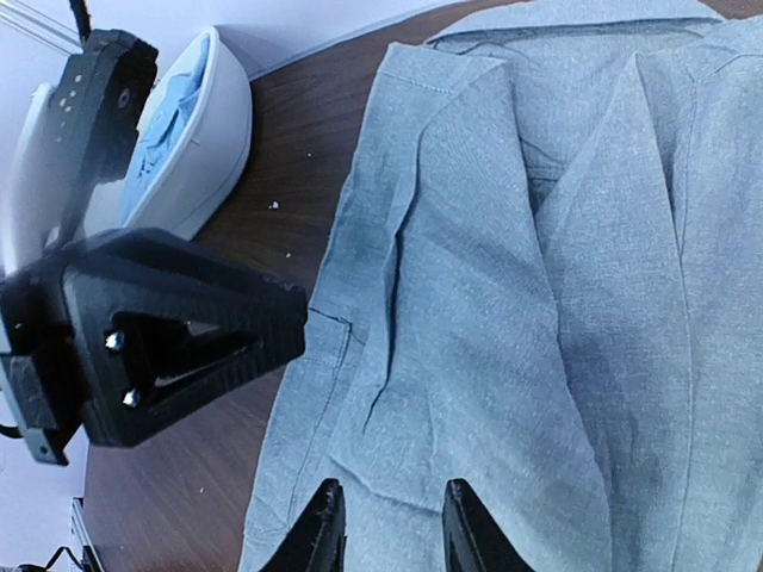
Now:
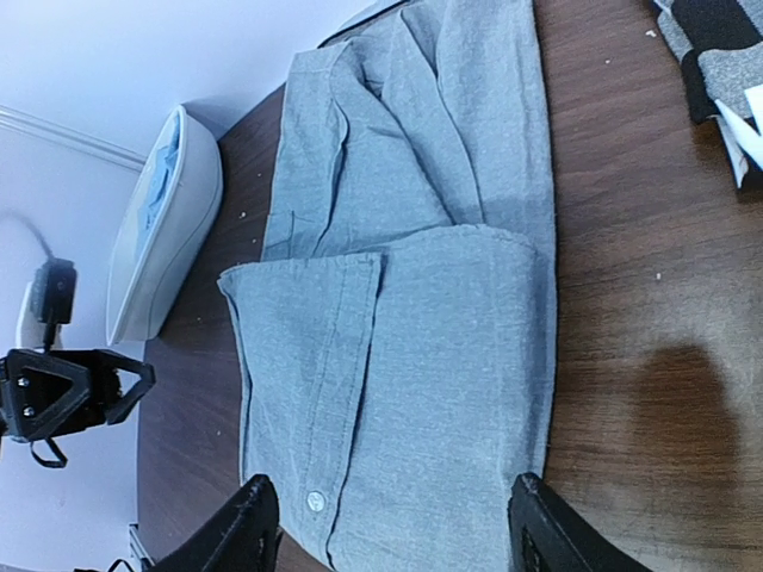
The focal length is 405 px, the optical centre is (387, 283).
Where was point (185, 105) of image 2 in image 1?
[219, 28]
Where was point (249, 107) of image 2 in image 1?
[303, 49]
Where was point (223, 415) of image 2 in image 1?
[210, 472]
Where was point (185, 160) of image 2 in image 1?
[206, 107]
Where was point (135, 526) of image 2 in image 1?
[79, 500]
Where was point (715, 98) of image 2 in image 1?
out of view
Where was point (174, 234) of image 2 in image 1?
[173, 204]
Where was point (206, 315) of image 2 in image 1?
hidden
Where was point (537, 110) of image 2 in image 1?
out of view
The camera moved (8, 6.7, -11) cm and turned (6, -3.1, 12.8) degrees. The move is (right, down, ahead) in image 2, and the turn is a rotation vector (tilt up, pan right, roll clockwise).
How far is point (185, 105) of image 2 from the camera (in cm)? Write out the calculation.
Match in image 1: (219, 28)
Lens distortion: too large to triangulate
Estimated depth ≈ 54.1 cm
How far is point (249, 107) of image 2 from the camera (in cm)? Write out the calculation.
Match in image 1: (303, 49)
Lens distortion: too large to triangulate
Estimated depth ≈ 55.2 cm
